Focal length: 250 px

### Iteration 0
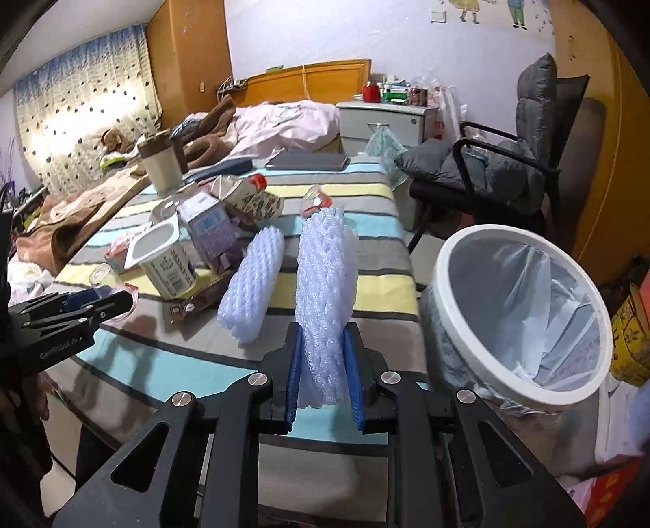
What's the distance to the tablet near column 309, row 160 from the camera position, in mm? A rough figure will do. 463 mm

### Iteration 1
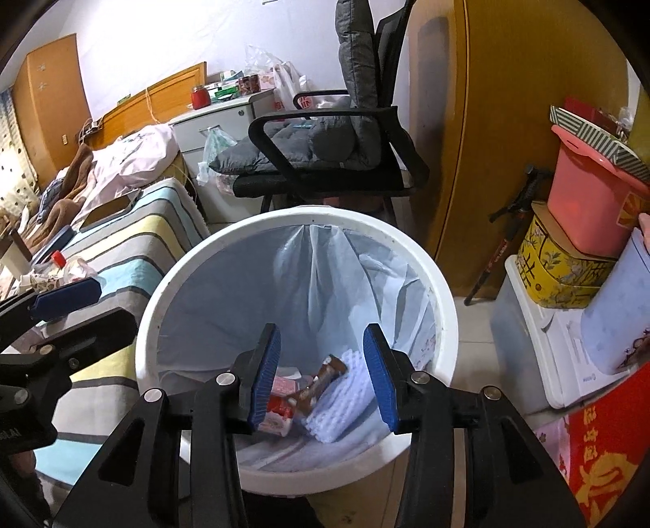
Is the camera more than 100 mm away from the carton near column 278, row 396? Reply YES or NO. YES
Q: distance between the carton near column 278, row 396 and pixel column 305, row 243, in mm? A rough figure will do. 153 mm
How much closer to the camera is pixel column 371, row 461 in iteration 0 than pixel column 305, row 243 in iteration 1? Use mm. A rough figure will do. 149 mm
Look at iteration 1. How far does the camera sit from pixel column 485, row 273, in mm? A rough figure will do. 613 mm

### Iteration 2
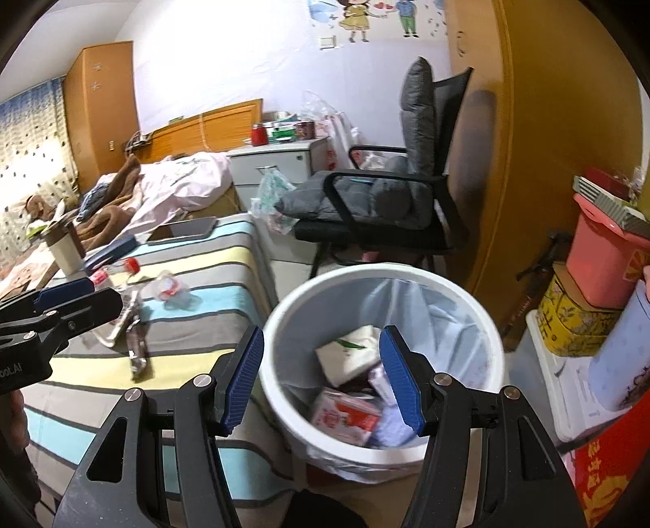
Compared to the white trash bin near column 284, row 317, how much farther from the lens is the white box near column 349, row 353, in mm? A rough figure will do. 44 mm
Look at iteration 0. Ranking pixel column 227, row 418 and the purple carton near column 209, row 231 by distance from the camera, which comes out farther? The purple carton near column 209, row 231
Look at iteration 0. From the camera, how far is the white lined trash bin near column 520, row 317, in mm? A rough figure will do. 275 mm
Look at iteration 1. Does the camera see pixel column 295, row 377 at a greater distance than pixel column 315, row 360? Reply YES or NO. NO
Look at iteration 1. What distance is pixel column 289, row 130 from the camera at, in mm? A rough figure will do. 662 mm
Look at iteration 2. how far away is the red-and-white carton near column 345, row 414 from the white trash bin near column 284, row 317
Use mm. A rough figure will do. 128 mm
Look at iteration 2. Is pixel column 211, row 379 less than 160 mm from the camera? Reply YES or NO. YES
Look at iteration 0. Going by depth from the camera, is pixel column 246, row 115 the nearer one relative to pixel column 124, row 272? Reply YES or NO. NO
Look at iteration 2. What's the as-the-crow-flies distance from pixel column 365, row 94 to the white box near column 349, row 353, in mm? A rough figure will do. 1282 mm
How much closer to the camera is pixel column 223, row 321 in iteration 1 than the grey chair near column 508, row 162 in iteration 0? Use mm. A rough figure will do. 182 mm
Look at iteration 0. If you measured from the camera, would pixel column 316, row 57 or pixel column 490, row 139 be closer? Pixel column 490, row 139
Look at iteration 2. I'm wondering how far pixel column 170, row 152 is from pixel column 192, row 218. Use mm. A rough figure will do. 1080 mm
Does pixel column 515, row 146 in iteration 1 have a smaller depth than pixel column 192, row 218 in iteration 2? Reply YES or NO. YES
